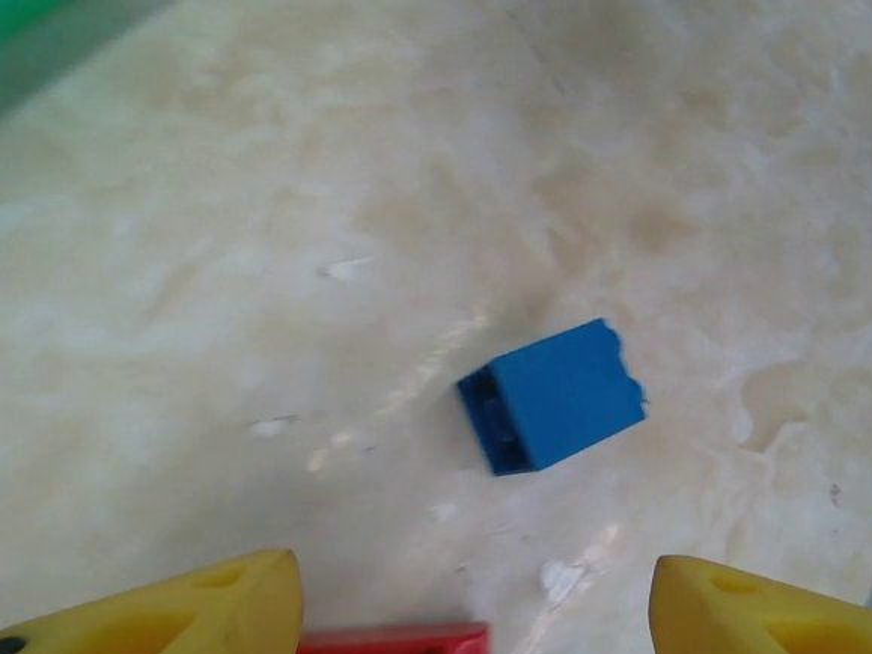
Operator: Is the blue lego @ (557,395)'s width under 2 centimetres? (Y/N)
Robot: N.
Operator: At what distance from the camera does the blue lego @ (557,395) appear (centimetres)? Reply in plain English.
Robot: The blue lego @ (557,395) sits 16 centimetres from the camera.
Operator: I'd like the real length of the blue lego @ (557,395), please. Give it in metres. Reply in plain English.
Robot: The length of the blue lego @ (557,395) is about 0.05 metres.
